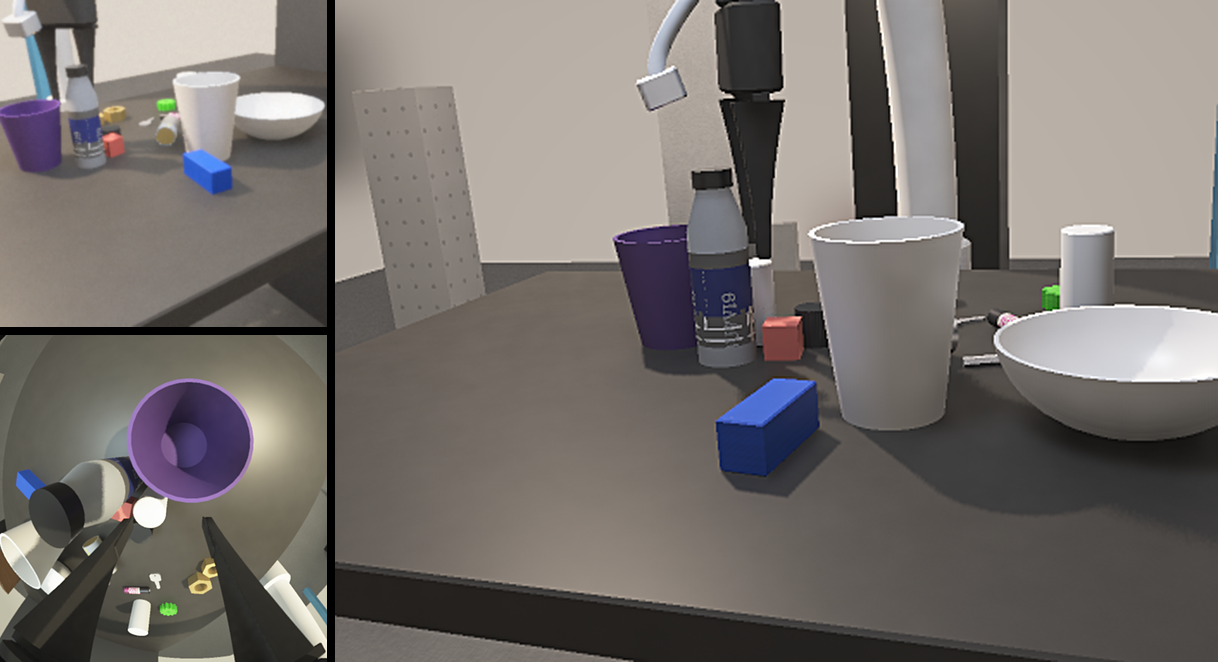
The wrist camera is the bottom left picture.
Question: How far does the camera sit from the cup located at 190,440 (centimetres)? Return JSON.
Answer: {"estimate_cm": 17.0}

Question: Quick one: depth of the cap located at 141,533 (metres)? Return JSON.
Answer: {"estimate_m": 0.183}

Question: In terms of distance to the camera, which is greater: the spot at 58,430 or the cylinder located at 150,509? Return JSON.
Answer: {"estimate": "spot at 58,430"}

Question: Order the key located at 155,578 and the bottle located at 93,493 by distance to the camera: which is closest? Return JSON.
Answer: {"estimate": "bottle"}

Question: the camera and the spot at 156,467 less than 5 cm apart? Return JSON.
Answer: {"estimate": false}

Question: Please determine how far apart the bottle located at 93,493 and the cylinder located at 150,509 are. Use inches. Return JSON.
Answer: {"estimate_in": 2.6}

